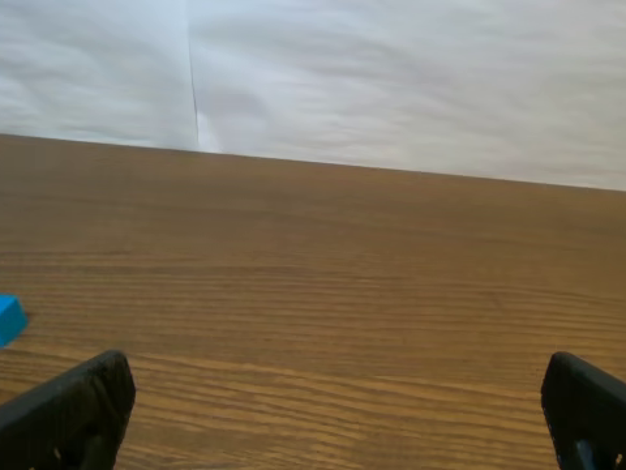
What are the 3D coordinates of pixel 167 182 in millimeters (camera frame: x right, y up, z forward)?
(-185, 68, 557)

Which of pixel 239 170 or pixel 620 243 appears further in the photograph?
pixel 239 170

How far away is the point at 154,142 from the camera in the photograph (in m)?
0.65

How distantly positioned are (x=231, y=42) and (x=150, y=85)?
13.3 cm

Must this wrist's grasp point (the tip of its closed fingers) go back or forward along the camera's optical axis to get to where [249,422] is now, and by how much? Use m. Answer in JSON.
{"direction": "forward", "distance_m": 0.176}

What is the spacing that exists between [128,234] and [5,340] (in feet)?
0.51

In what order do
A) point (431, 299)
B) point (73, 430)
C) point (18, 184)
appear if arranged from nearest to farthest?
point (73, 430) → point (431, 299) → point (18, 184)

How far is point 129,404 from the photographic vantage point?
0.334 ft

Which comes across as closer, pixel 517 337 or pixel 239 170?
pixel 517 337

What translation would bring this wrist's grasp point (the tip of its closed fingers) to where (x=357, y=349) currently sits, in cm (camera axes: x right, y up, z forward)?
(3.0, -5.7, 23.2)

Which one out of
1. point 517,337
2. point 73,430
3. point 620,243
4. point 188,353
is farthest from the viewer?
point 620,243

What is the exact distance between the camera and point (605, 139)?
0.56 m

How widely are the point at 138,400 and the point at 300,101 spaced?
0.43m

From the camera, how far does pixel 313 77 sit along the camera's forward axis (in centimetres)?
56.6

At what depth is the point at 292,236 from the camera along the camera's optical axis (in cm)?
46.0

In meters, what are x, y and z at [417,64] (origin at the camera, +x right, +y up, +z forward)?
(0.135, 0.218, 0.540)

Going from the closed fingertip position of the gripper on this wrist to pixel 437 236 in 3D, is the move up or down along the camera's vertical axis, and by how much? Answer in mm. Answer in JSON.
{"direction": "up", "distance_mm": 29}

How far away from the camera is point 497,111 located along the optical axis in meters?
0.56

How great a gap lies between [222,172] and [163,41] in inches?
7.24

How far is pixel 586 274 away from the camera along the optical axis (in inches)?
16.68

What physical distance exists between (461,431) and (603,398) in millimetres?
227

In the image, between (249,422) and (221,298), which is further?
(221,298)

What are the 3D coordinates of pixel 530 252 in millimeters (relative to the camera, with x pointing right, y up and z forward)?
(239, -19, 455)

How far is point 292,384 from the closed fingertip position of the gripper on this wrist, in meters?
0.21

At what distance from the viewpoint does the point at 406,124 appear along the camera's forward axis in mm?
583

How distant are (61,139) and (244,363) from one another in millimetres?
532

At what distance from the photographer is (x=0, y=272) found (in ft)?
1.29
